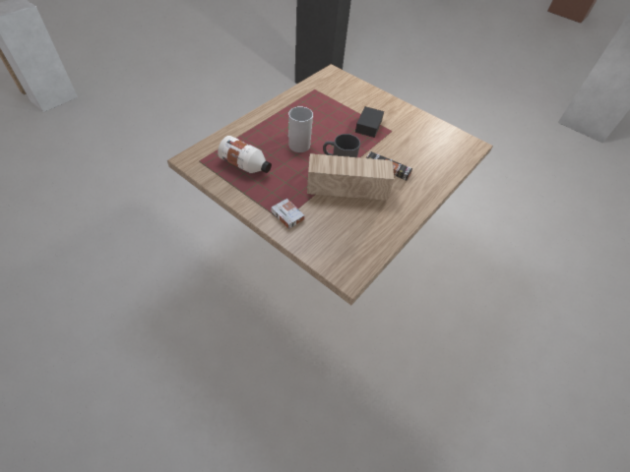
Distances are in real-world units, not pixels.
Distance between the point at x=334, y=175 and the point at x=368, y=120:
31.1 cm
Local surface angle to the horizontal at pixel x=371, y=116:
0 degrees
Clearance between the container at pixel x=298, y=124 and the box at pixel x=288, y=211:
19.9 cm
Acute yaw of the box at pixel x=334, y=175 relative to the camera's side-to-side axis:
3 degrees
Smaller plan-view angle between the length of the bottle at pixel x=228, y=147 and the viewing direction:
63 degrees
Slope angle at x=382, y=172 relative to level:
1 degree
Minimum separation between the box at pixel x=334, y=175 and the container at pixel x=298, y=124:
9.4 cm
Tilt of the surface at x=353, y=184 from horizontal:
90 degrees
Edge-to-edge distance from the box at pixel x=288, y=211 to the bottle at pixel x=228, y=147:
10.0 cm
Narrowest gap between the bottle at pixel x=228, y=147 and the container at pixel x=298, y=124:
10.1 cm
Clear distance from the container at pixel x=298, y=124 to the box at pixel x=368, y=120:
15.1 cm
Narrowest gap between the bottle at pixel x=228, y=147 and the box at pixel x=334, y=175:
10.0 cm
